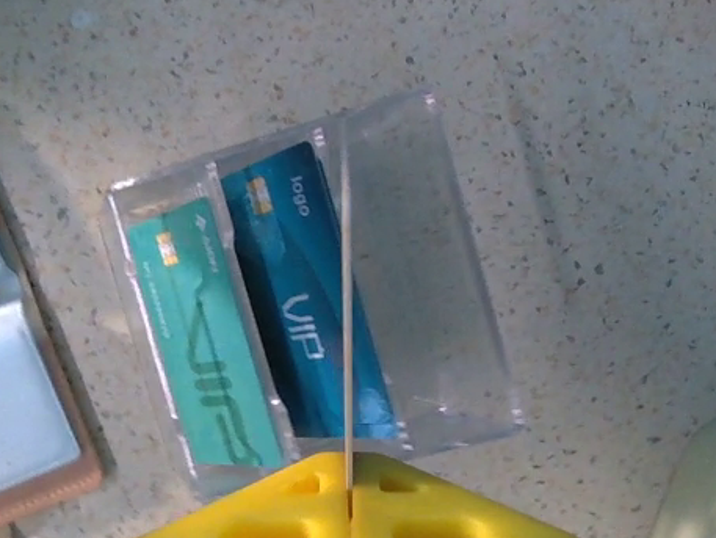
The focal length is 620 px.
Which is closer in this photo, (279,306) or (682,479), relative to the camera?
(279,306)

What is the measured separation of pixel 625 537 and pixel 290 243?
18.2 centimetres

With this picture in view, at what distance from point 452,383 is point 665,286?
0.094m

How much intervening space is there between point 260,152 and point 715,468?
0.202m

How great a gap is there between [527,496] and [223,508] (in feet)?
0.655

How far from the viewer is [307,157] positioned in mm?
177

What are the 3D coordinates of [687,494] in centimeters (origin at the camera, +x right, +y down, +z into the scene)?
(12.7, 8.7, 23.9)

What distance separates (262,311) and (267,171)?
4.6 centimetres

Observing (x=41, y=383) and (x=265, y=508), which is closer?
(x=265, y=508)

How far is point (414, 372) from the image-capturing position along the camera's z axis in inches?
9.36

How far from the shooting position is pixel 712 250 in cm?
24.7

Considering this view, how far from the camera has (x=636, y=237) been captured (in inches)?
9.60

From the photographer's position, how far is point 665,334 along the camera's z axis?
246mm

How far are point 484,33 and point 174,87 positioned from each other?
0.120m

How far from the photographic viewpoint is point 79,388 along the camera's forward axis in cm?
22.8

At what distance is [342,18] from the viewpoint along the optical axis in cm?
23.1

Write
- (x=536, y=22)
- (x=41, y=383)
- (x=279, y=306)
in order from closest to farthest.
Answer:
(x=279, y=306)
(x=41, y=383)
(x=536, y=22)

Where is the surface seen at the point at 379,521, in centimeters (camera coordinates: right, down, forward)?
(0.2, 2.8, 7.0)

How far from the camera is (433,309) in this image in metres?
0.237

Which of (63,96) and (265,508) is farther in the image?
(63,96)

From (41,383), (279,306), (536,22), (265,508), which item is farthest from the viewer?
(536,22)

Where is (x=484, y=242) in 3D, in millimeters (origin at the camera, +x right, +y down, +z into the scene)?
(49, -10, 239)

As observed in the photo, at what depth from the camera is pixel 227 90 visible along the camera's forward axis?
22.9 centimetres
